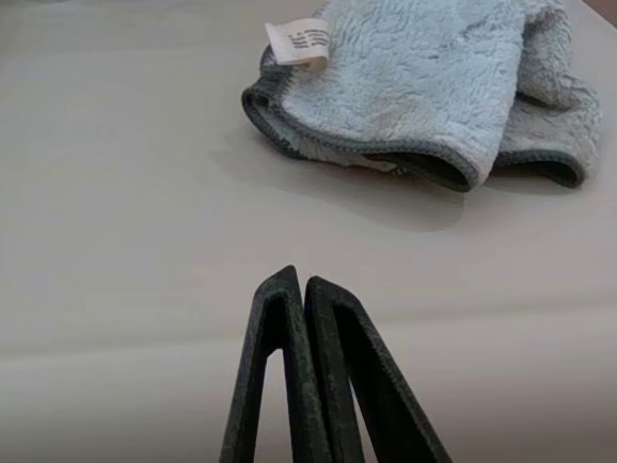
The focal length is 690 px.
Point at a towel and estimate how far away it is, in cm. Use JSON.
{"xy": [443, 99], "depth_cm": 25.9}
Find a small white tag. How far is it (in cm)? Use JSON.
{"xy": [301, 38], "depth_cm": 26.5}
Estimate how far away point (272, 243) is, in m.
0.255
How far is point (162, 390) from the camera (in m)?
0.204
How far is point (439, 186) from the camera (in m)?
0.289
